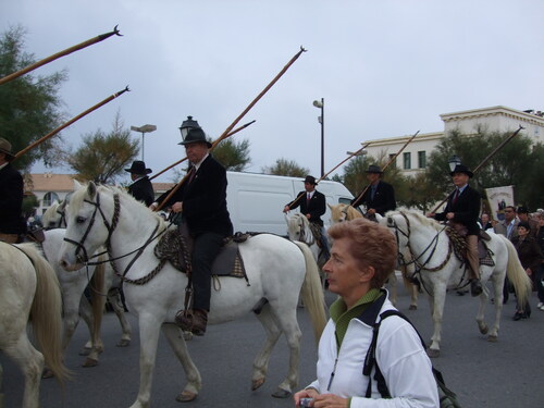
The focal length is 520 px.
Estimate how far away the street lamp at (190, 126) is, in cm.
637.9
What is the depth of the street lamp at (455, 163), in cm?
1034.4
